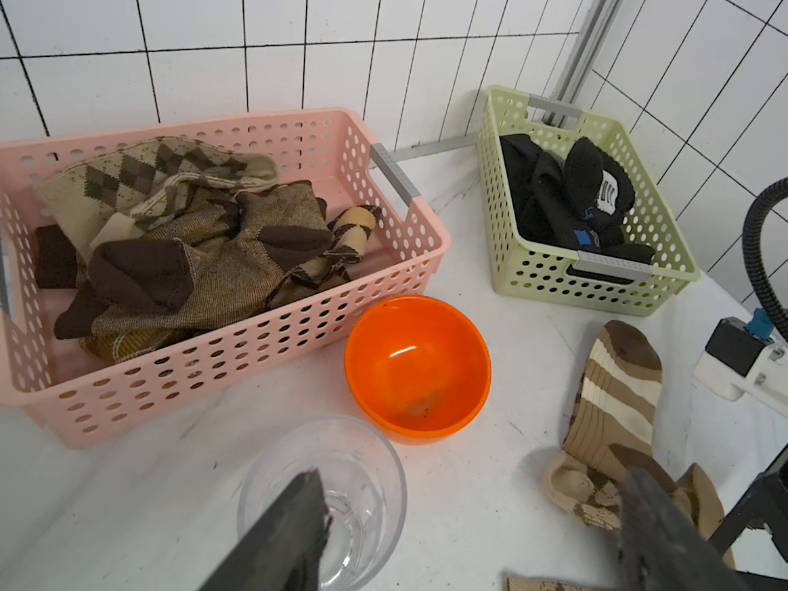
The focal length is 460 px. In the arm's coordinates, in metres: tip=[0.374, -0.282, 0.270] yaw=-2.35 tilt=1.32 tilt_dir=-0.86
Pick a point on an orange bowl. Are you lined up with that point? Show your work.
Orange bowl: pixel (418, 372)
Spot straight below the gripper: below the image
Gap right in the image: about 0.037 m
Gap up in the image: about 0.170 m
Image right, in the arm's axes = (cos(yaw), sin(yaw)) = (cos(-2.35), sin(-2.35)) = (-0.703, -0.711)
Image up, in the arm's axes = (-sin(yaw), cos(yaw)) = (0.711, -0.703)
Move = gap right * image right + gap up * image up = 0.037 * (-0.703, -0.711) + 0.170 * (0.711, -0.703) = (0.095, -0.146) m
New position = tip + move = (0.374, -0.282) + (0.095, -0.146) = (0.469, -0.428) m
Length of the move = sqrt(0.095^2 + (-0.146)^2) = 0.174 m
Lined up (within 0.02 m)? 0.174 >= 0.02, so no
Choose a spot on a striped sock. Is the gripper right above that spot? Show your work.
Striped sock: pixel (621, 386)
Spot straight below the gripper: below the image
Gap right in the image: about 0.232 m
Gap up in the image: about 0.192 m
Image right, in the arm's axes = (cos(yaw), sin(yaw)) = (cos(-2.35), sin(-2.35)) = (-0.703, -0.711)
Image up, in the arm's axes = (-sin(yaw), cos(yaw)) = (0.711, -0.703)
Move = gap right * image right + gap up * image up = 0.232 * (-0.703, -0.711) + 0.192 * (0.711, -0.703) = (-0.027, -0.300) m
New position = tip + move = (0.374, -0.282) + (-0.027, -0.300) = (0.347, -0.582) m
Length of the move = sqrt((-0.027)^2 + (-0.300)^2) = 0.301 m
Lined up (within 0.02 m)? 0.301 >= 0.02, so no
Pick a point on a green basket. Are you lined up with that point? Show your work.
Green basket: pixel (594, 288)
Spot straight below the gripper: below the image
Gap right in the image: about 0.215 m
Gap up in the image: about 0.281 m
Image right, in the arm's axes = (cos(yaw), sin(yaw)) = (cos(-2.35), sin(-2.35)) = (-0.703, -0.711)
Image up, in the arm's axes = (-sin(yaw), cos(yaw)) = (0.711, -0.703)
Move = gap right * image right + gap up * image up = 0.215 * (-0.703, -0.711) + 0.281 * (0.711, -0.703) = (0.049, -0.350) m
New position = tip + move = (0.374, -0.282) + (0.049, -0.350) = (0.423, -0.632) m
Length of the move = sqrt(0.049^2 + (-0.350)^2) = 0.353 m
Lined up (within 0.02 m)? 0.353 >= 0.02, so no
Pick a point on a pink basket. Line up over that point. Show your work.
Pink basket: pixel (218, 359)
Spot straight below the gripper: below the image
Gap right in the image: about -0.106 m
Gap up in the image: about 0.137 m
Image right, in the arm's axes = (cos(yaw), sin(yaw)) = (cos(-2.35), sin(-2.35)) = (-0.703, -0.711)
Image up, in the arm's axes = (-sin(yaw), cos(yaw)) = (0.711, -0.703)
Move = gap right * image right + gap up * image up = -0.106 * (-0.703, -0.711) + 0.137 * (0.711, -0.703) = (0.172, -0.021) m
New position = tip + move = (0.374, -0.282) + (0.172, -0.021) = (0.546, -0.303) m
Length of the move = sqrt(0.172^2 + (-0.021)^2) = 0.173 m
Already lined up (within 0.02 m)? 0.173 >= 0.02, so no
